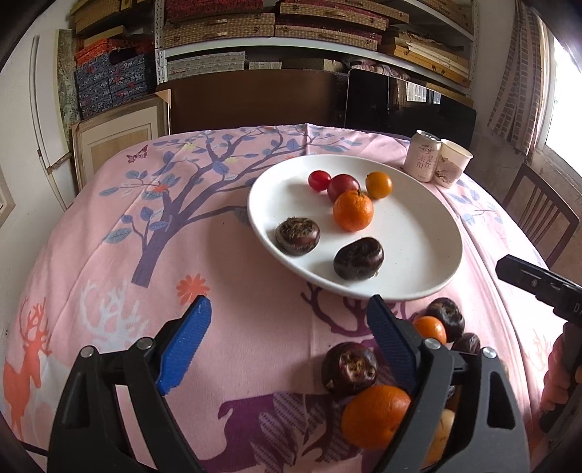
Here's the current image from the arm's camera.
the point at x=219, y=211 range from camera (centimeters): 26.2
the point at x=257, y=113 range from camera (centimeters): 95.1
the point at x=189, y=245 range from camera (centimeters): 22.2
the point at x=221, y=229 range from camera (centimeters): 24.0
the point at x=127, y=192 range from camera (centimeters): 29.1
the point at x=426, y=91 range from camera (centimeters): 84.0
